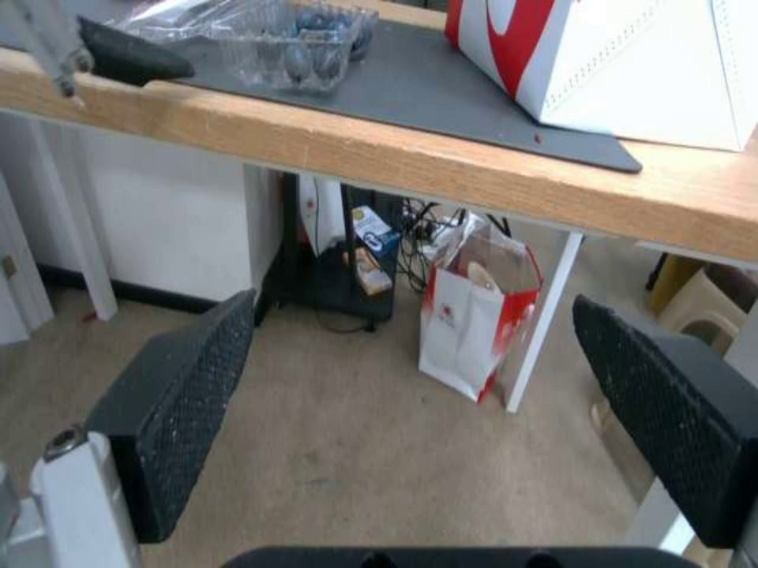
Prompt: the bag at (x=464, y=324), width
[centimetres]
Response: about 29.0 cm

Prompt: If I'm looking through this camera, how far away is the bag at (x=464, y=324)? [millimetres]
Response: about 1073 mm

